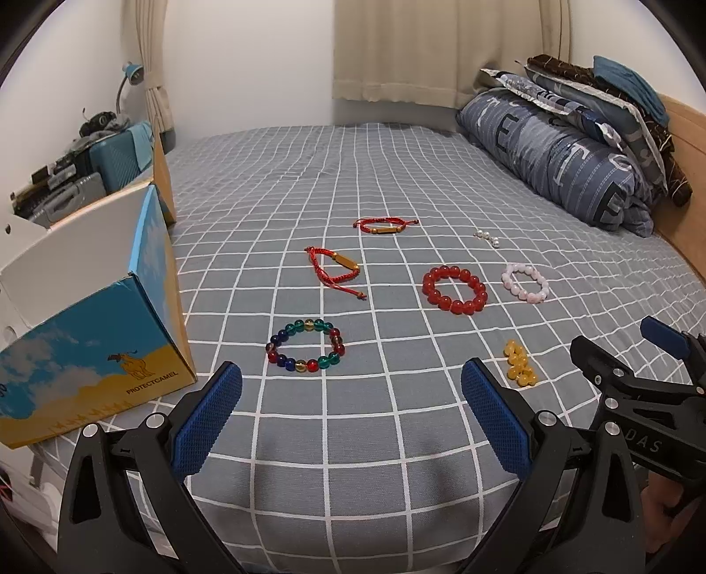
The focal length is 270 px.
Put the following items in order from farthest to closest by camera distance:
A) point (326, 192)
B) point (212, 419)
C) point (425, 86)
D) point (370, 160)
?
1. point (425, 86)
2. point (370, 160)
3. point (326, 192)
4. point (212, 419)

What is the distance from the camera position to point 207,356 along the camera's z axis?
0.720ft

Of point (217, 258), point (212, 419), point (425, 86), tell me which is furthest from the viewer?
point (425, 86)

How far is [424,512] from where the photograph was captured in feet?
0.39

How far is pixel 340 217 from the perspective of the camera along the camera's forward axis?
0.44 meters

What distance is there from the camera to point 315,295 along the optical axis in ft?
0.92

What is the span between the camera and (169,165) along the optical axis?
84.6cm

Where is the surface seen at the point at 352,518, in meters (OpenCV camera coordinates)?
(0.001, 0.137, 0.120)

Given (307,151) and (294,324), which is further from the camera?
(307,151)

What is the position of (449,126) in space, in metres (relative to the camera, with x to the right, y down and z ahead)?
(0.478, -0.794, 1.079)

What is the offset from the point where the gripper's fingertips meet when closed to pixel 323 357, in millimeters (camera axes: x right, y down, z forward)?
(-23, 20, 86)

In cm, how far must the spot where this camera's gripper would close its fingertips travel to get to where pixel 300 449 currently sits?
8.3

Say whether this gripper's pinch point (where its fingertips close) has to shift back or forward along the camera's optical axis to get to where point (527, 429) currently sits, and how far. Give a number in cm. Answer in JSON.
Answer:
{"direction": "back", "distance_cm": 7.2}

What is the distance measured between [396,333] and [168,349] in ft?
0.63

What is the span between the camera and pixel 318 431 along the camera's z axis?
0.17 meters

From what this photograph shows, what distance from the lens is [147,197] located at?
0.728ft

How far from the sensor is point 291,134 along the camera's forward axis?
99.0cm

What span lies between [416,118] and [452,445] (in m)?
1.31

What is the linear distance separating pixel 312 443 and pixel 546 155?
86.5 cm

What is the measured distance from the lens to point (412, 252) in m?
0.34

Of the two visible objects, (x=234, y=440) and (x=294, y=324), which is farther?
(x=294, y=324)

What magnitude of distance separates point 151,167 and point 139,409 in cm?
116.4

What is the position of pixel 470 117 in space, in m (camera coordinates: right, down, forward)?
(0.513, -0.741, 0.913)

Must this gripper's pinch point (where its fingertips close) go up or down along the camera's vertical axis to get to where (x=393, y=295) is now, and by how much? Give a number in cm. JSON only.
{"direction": "up", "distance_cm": 2.9}

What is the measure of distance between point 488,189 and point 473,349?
0.57 meters

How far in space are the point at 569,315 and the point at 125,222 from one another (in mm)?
583

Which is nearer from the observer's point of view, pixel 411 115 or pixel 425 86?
pixel 425 86
